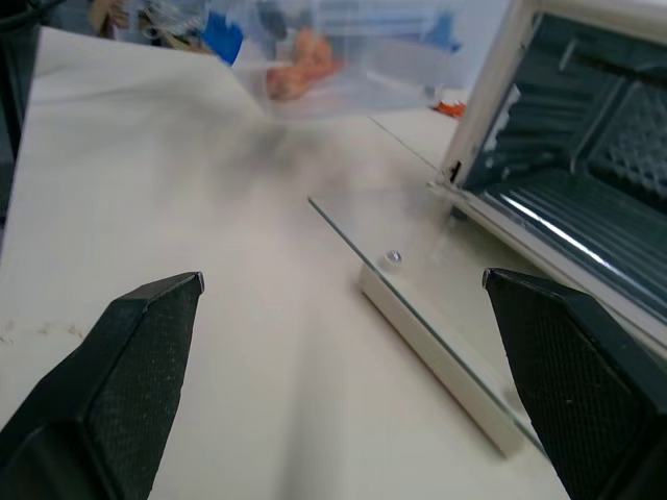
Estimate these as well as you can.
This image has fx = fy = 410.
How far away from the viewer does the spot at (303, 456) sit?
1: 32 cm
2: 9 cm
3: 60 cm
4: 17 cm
4
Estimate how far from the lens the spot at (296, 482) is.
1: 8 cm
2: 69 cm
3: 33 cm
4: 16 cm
4
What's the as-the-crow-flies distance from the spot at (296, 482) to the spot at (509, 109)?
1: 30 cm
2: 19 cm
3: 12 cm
1
